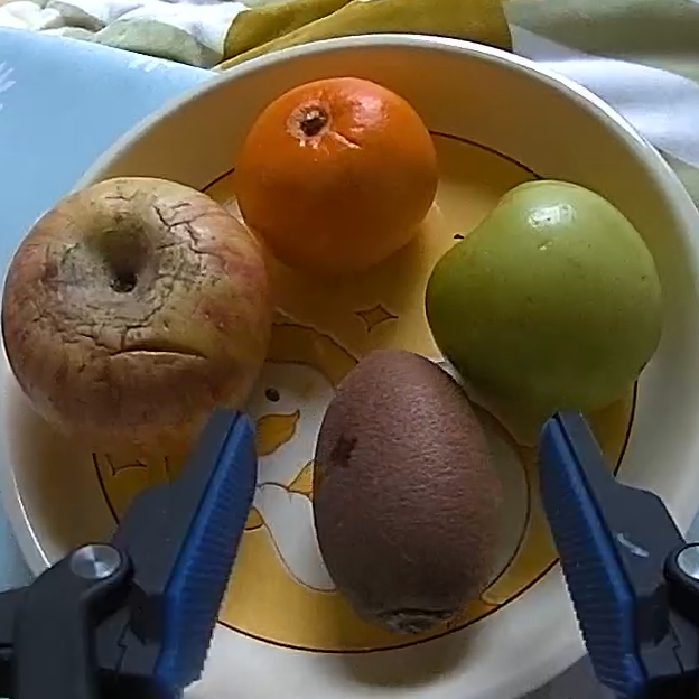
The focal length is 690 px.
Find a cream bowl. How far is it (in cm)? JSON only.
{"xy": [671, 210], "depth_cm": 16.7}
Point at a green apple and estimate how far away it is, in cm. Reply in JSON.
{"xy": [542, 294], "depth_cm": 14.5}
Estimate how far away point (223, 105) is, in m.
0.22
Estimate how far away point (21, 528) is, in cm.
15.2
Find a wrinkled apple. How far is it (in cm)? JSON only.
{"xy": [133, 299], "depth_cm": 14.9}
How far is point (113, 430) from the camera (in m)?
0.14
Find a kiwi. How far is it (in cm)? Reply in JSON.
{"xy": [408, 490], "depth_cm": 13.0}
